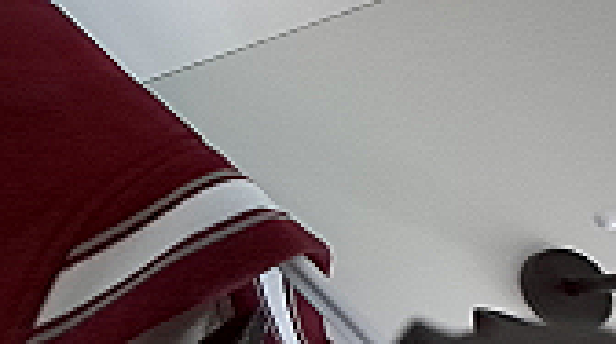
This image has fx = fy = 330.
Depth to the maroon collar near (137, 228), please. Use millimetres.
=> 110 mm
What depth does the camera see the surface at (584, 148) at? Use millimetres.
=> 227 mm
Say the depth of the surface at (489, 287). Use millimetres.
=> 194 mm
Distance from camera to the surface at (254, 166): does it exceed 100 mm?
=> yes
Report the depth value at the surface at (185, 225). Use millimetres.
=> 110 mm
